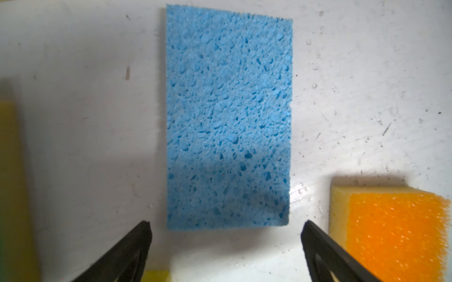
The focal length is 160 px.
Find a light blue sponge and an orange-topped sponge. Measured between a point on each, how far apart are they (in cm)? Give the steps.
Light blue sponge: at (229, 51), depth ≈ 9.3 cm
Orange-topped sponge: at (388, 224), depth ≈ 10.2 cm
Offset across the image ≈ 14.3 cm
Depth offset = 10.2 - 9.3 = 0.9 cm
Total distance = √(offset across the image² + depth offset²) = √(14.3² + 0.9²) = 14.3 cm
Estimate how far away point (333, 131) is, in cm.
11.7
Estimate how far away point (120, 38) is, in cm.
9.8
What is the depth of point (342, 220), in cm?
10.7
